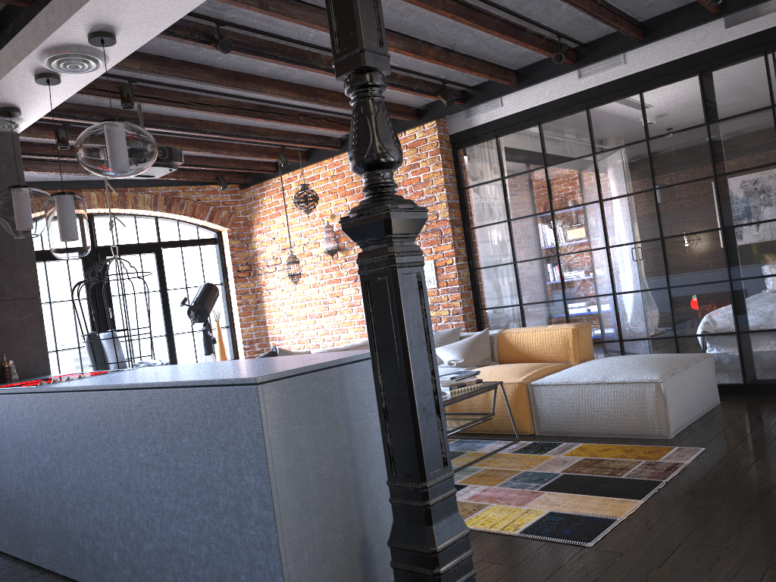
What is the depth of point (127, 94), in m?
4.457
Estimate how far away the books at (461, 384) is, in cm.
415.0
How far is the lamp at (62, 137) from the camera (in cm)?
517.7
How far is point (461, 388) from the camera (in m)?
4.137
